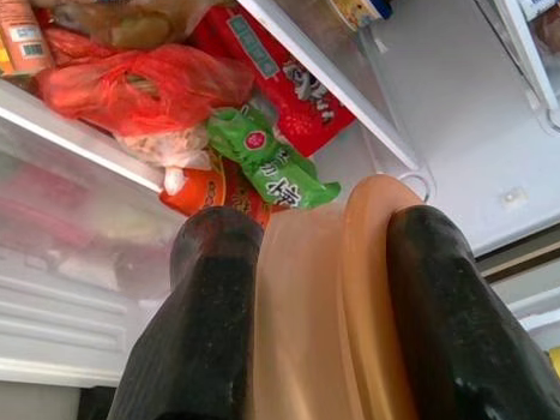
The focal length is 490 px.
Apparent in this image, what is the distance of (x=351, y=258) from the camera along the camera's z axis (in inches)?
3.10

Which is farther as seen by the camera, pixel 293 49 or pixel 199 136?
pixel 199 136

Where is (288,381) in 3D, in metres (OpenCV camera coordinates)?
(0.001, 0.025, 0.071)

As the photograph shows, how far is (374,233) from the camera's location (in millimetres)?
86

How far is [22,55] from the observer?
383mm

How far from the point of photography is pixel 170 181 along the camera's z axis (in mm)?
494

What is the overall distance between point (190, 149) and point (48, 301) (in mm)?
351

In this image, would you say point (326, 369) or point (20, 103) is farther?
point (20, 103)

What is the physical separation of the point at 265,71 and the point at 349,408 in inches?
18.42

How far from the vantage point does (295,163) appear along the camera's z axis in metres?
0.523

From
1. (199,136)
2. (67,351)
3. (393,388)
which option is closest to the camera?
(393,388)

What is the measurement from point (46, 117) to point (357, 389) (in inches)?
17.12

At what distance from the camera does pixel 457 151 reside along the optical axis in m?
0.551

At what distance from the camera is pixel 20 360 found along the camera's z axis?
61.9cm

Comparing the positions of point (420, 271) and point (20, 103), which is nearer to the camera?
point (420, 271)

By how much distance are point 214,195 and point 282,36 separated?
0.210 meters

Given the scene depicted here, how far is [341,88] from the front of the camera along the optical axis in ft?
1.333

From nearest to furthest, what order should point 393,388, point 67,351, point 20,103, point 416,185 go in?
point 393,388 → point 20,103 → point 416,185 → point 67,351

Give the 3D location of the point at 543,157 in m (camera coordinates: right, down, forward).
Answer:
(0.273, -0.054, 0.502)

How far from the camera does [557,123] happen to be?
502 mm

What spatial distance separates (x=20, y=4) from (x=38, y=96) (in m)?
0.080

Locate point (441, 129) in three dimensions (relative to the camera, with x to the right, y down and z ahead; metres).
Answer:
(0.189, -0.094, 0.568)

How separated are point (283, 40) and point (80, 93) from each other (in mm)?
199
